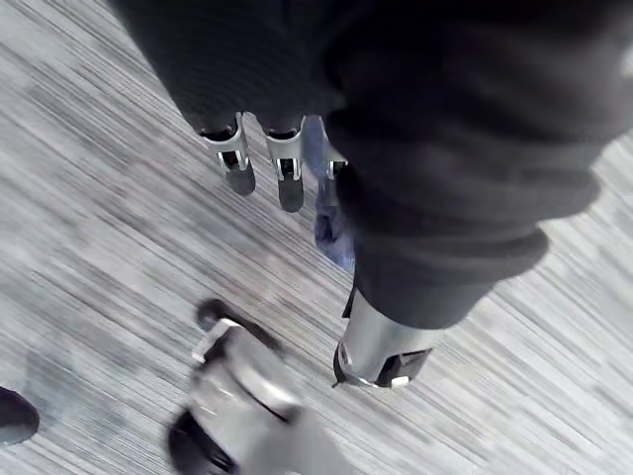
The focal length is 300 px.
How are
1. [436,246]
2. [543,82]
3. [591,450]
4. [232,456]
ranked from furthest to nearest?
[591,450] > [232,456] > [436,246] > [543,82]

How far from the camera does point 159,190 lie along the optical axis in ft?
1.768

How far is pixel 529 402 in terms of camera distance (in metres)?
0.683

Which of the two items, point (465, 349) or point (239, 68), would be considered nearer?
point (239, 68)

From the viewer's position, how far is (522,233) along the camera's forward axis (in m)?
0.093

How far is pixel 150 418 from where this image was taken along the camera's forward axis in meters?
0.553

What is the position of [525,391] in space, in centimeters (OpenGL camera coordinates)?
(45.2, -31.9, -68.1)

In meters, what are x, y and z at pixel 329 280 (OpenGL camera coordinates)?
(0.009, -0.062, -0.595)

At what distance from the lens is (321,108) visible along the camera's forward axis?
0.074m

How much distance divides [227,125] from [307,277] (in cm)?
48.0

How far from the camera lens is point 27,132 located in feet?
1.632

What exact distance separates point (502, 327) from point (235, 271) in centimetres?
58.8

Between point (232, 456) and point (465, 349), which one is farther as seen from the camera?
point (465, 349)

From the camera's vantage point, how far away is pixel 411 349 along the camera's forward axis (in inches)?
7.42

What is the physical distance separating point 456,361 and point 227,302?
1.632 ft

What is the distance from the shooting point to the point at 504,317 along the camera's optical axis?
0.672 meters

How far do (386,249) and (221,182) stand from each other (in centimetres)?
53.6

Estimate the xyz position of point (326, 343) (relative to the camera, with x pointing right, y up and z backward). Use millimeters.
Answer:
(3, -187, -595)

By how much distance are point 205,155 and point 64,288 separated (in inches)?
13.22

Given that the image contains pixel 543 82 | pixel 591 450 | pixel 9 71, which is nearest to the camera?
pixel 543 82

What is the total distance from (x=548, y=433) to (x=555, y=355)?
0.180 m

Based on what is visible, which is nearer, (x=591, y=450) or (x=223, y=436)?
(x=223, y=436)

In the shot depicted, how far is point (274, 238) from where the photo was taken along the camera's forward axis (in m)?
0.576
